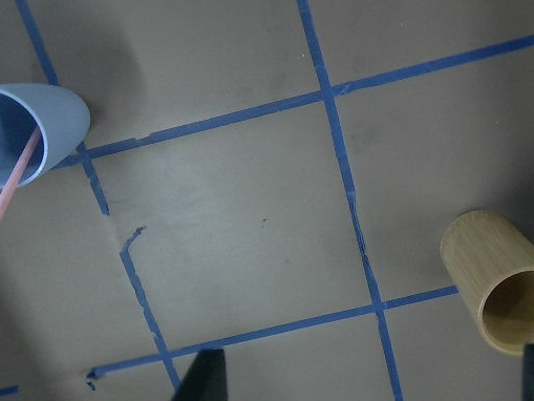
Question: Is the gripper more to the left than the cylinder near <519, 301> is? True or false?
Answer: true

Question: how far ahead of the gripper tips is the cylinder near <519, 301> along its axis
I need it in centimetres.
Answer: 29.8 cm

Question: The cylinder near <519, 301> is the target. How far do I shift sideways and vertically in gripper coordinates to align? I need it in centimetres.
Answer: 16.4 cm to the right, 8.6 cm down

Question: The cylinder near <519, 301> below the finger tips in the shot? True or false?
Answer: false

